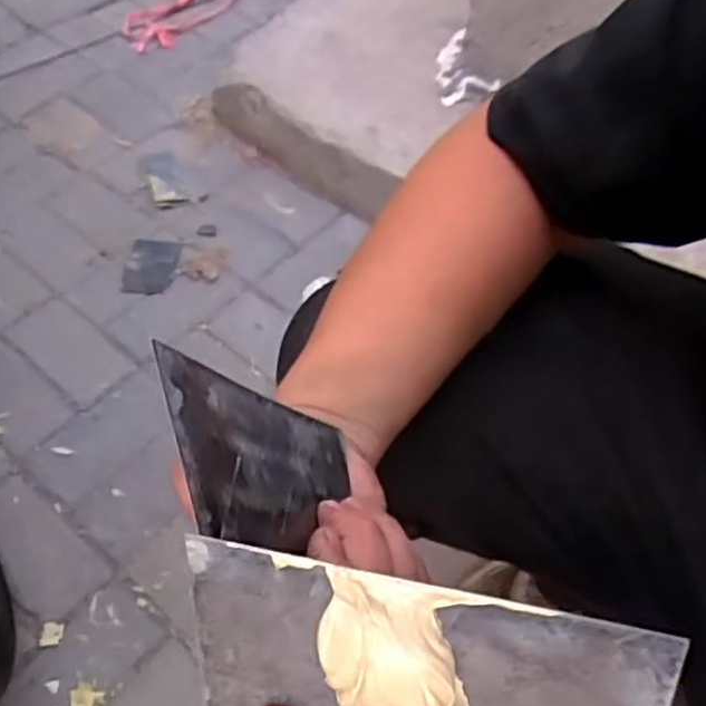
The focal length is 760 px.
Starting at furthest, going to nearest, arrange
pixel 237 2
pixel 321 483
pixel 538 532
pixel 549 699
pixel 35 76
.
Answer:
pixel 237 2 → pixel 35 76 → pixel 538 532 → pixel 321 483 → pixel 549 699

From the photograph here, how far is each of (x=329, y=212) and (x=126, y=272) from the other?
12.11 inches

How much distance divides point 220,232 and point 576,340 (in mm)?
761

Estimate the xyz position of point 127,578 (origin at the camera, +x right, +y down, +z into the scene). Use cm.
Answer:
(-24.8, 24.8, 82.1)

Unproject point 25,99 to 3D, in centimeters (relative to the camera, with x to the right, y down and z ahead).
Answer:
(-56.9, -43.8, 132.9)

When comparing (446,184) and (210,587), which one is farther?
(446,184)

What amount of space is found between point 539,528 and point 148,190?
93.4cm

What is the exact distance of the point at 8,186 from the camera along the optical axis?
1.19m

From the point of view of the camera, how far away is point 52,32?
1.46 meters

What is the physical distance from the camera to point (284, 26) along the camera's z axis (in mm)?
1217

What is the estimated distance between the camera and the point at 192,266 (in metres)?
1.10

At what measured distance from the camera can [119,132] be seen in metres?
1.28

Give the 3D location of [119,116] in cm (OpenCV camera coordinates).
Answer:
(-39.5, -39.9, 129.9)

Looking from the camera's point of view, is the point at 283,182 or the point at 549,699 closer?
the point at 549,699

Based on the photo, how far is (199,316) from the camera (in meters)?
1.05

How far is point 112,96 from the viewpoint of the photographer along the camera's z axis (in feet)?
4.32

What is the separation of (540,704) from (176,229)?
1.02 m

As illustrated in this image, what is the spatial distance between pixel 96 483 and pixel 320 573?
75.0 cm

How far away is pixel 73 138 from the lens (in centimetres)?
127.9

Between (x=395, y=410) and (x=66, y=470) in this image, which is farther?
(x=66, y=470)

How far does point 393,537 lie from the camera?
11.99 inches

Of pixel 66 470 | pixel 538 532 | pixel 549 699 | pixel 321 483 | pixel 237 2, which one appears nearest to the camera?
pixel 549 699

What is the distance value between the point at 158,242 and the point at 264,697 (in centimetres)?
97.1
